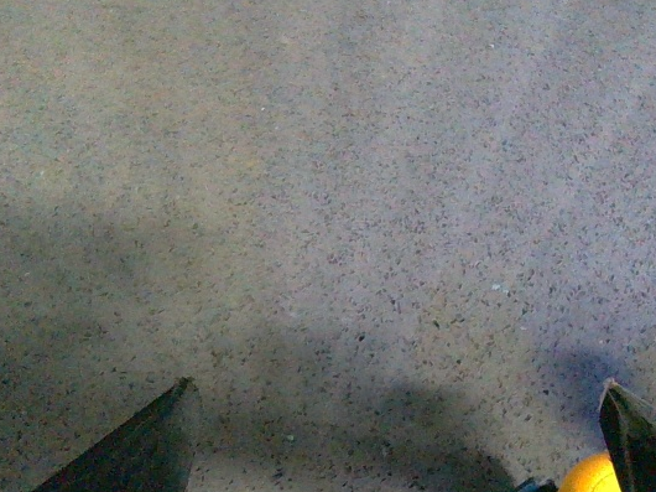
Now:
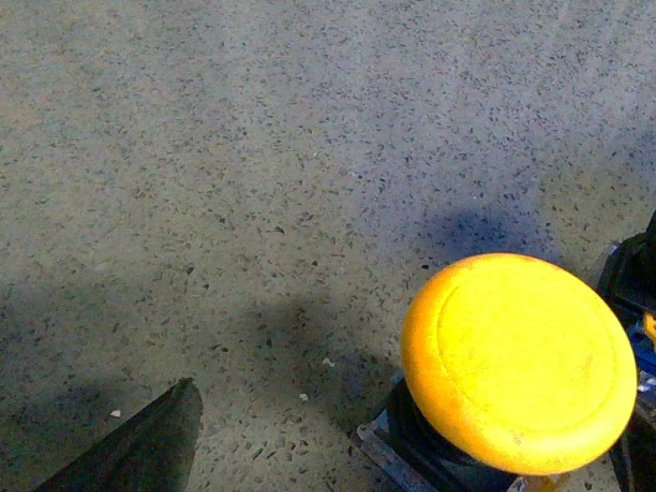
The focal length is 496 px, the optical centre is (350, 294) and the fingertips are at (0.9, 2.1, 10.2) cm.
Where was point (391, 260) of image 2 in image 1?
[520, 378]
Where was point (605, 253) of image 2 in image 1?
out of view
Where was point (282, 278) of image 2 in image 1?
[431, 366]
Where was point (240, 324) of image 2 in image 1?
[392, 395]
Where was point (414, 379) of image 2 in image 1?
out of view
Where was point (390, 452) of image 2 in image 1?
out of view
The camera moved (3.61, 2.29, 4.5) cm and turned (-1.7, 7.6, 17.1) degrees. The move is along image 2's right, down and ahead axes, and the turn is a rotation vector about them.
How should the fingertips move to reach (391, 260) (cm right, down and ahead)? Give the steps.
In image 1: (520, 378)
Lens distortion: small
With the camera's turn undone = (520, 378) rotated by (1.7, -7.6, -17.1) degrees = (464, 318)
Parallax in x = 464 - 391 = 73 px
Pixels from centre = 464 - 350 = 114 px
Depth = (focal length × move right - pixels from centre × move ahead) / parallax = (496 × 3.61 - 114 × 4.5) / 73 = (1790.56 - 513) / 73 = 1277.56 / 73 = 17.5 cm
Right of the camera = (x - centre x) × depth / focal length = (391 - 350) × 17.5 / 496 = 1.4 cm
Down from the camera = (y - centre y) × depth / focal length = (260 - 294) × 17.5 / 496 = -1.2 cm
Offset = (right, down, depth) - fingertips = (1.4, -1.2, 17.5) - (0.9, 2.1, 10.2) = (0.5, -3.3, 7.3) cm
Between the fingers? no
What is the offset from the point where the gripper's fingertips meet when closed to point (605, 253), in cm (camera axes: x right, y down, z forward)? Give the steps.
In image 1: out of view, so can't triangulate
Depth by eye ≈ 15.5 cm
Right of the camera = (x - centre x) × depth / focal length = (605 - 350) × 15.5 / 496 = 8.0 cm
Down from the camera = (y - centre y) × depth / focal length = (253 - 294) × 15.5 / 496 = -1.3 cm
Offset = (right, down, depth) - fingertips = (8.0, -1.3, 15.5) - (0.9, 2.1, 10.2) = (7.1, -3.4, 5.3) cm
Between the fingers? no
